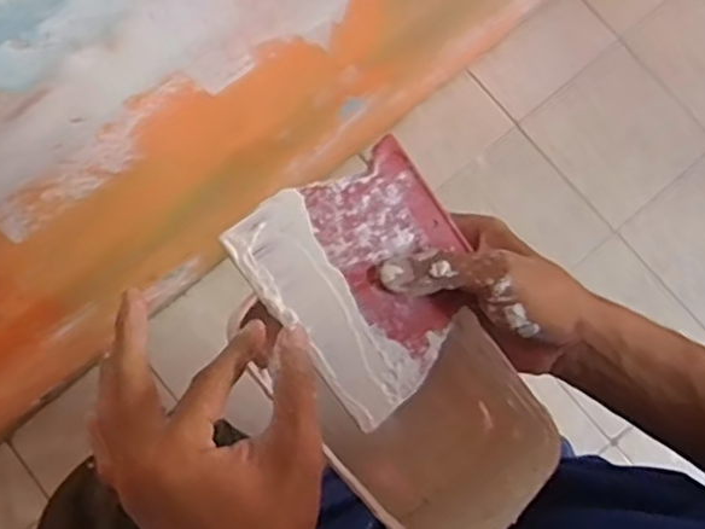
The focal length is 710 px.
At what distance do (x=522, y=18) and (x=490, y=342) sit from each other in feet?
4.139

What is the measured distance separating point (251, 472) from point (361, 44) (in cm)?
72.1

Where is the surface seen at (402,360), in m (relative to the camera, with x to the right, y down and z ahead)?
(0.026, 0.050, 0.371)

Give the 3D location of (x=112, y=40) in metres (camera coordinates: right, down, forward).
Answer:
(-0.181, -0.169, 0.528)

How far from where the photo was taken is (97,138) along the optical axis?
2.091ft

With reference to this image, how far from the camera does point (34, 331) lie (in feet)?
3.224

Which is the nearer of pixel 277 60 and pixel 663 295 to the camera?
pixel 277 60

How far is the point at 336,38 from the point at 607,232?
874mm

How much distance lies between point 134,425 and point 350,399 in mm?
110

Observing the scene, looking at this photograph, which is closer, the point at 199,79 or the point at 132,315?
the point at 132,315

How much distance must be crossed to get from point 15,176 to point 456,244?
414 millimetres

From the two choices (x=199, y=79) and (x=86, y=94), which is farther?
(x=199, y=79)

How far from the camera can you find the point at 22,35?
45.8 centimetres

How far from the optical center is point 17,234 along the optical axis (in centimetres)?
67.9

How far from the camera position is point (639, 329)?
385mm

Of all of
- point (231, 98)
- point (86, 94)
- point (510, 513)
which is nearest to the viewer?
point (510, 513)

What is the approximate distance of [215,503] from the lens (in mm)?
281

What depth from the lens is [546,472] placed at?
1.302 feet

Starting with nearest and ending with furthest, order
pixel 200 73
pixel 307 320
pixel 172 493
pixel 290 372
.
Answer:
pixel 172 493, pixel 290 372, pixel 307 320, pixel 200 73

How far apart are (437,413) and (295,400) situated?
0.550 ft

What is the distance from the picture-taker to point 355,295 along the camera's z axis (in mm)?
365

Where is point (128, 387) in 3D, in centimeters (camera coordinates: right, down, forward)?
(-10.0, 5.5, 31.3)

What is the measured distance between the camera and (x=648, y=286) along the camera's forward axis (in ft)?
4.832
